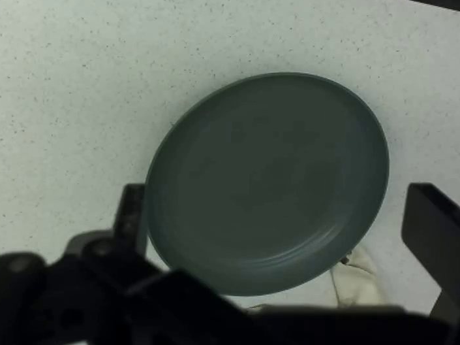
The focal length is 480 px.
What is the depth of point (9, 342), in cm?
8.5
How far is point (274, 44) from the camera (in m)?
0.452
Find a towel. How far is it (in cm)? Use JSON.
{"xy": [356, 284], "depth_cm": 56.8}
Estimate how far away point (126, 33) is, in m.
0.424
